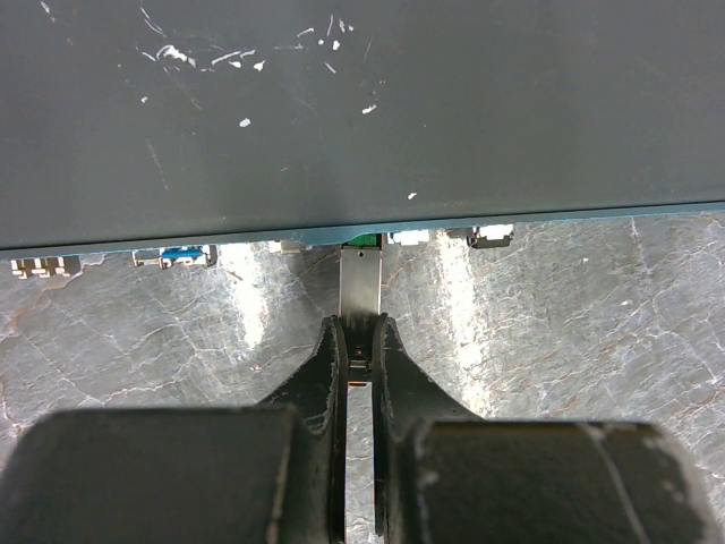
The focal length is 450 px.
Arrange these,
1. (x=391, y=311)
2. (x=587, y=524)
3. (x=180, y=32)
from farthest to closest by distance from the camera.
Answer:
1. (x=391, y=311)
2. (x=180, y=32)
3. (x=587, y=524)

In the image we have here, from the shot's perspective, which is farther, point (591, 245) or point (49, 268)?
point (591, 245)

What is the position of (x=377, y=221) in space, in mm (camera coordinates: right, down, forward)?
(2, -14, 119)

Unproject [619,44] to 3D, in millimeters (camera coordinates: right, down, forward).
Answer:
(66, -61, 116)

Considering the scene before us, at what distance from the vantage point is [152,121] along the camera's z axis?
10.8cm

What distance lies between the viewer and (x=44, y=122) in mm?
106

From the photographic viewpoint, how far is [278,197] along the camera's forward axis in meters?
0.12

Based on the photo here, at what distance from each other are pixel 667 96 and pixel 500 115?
0.05m

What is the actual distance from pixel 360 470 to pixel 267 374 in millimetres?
87

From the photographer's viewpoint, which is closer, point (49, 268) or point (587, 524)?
point (587, 524)

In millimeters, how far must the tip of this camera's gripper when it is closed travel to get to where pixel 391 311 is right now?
21

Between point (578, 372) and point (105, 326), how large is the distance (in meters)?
0.18

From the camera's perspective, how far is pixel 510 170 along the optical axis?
0.392ft

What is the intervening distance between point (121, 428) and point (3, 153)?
0.357ft

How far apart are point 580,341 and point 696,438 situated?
75 mm

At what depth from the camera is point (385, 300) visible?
0.547ft

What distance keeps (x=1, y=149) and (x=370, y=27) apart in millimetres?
95

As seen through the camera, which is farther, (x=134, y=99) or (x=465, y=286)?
(x=465, y=286)

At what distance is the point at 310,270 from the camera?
16.2 cm

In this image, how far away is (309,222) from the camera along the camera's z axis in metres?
0.12

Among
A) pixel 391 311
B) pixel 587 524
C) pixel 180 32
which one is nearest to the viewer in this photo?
pixel 587 524

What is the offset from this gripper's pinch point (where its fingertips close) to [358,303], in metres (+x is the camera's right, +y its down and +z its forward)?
(-0.002, -0.009, -0.008)

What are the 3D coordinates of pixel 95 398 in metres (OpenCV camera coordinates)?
(-0.101, 0.046, 0.163)

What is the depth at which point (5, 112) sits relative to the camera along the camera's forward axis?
0.10m

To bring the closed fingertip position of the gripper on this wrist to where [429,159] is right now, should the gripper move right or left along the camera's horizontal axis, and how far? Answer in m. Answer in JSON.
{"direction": "right", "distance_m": 0.018}

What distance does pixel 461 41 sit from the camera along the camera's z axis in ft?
0.37

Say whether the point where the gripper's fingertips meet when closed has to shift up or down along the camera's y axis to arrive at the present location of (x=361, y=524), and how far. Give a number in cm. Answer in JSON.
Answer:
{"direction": "down", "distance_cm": 3.8}
